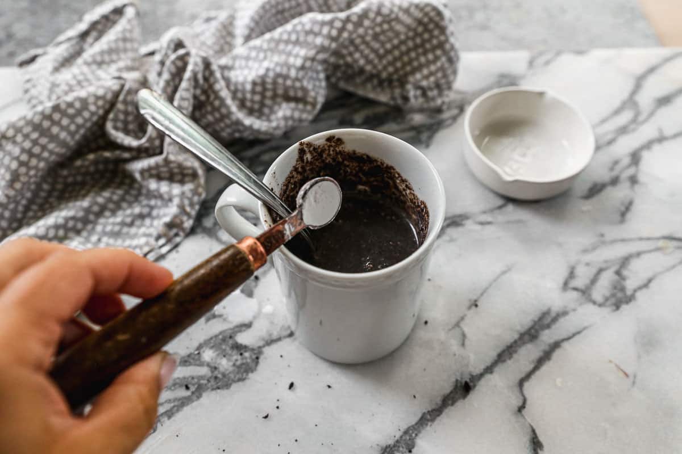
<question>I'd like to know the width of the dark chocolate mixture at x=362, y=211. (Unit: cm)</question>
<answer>8 cm</answer>
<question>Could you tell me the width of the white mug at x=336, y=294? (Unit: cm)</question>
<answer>9 cm</answer>
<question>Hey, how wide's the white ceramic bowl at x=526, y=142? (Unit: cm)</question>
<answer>7 cm</answer>
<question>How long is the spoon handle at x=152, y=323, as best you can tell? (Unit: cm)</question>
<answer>9 cm</answer>
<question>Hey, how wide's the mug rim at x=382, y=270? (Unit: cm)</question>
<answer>8 cm</answer>
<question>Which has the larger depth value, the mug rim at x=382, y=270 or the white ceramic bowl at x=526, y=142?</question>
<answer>the white ceramic bowl</answer>
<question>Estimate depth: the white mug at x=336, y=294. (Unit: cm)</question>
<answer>31 cm</answer>
